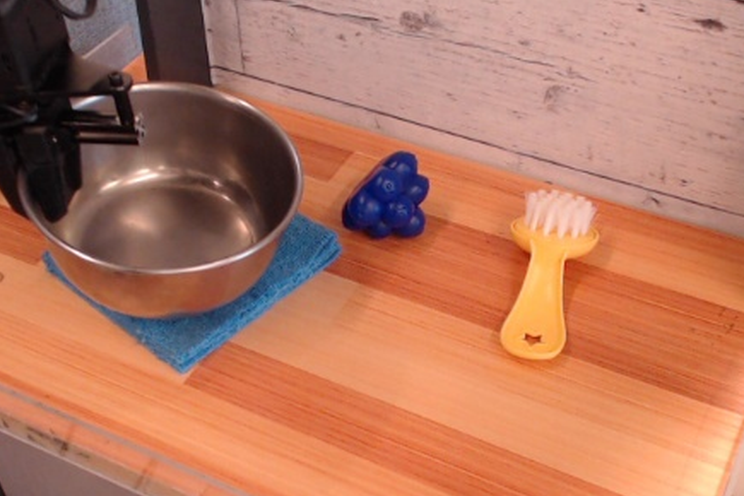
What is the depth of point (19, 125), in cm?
43.4
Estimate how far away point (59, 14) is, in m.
0.434
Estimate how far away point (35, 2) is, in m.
0.413
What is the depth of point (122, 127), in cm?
42.8
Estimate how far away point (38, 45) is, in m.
0.417
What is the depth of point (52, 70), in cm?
42.4
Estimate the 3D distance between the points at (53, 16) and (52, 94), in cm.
3.9
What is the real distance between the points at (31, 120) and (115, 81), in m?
0.044
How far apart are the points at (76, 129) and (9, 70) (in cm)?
3.6
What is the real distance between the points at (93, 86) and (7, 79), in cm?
3.3
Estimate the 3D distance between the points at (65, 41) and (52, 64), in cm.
1.8
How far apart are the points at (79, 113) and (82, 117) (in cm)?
0.3
